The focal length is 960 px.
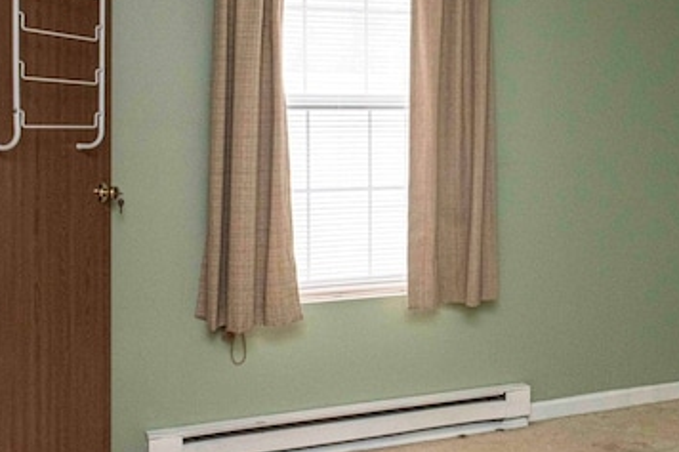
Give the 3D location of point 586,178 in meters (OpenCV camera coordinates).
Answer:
(1.04, -0.20, 3.98)

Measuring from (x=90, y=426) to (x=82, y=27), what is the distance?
4.22 feet

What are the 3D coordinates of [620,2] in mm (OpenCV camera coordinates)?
(1198, -951, 3962)

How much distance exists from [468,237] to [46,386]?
159cm

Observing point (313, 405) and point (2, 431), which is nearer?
point (2, 431)

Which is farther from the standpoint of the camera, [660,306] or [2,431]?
[660,306]

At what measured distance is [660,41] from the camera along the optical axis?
4044 mm

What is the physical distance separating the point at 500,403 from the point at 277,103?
1.49 metres

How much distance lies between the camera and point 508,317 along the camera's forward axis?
3.89 meters

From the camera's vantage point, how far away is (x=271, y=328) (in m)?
3.56

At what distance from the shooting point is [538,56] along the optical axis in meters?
3.85

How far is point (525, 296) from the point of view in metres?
3.91

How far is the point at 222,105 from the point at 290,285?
67cm

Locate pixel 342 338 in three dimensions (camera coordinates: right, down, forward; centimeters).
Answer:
(1, 42, 365)

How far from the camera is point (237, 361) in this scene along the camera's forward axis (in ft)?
11.6

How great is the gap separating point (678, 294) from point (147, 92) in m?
2.43

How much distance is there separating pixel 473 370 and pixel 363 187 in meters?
0.88

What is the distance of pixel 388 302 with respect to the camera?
3.70 metres

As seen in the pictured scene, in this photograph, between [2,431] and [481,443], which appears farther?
[481,443]

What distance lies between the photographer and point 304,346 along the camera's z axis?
3608 mm

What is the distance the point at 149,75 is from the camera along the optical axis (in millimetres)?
3347
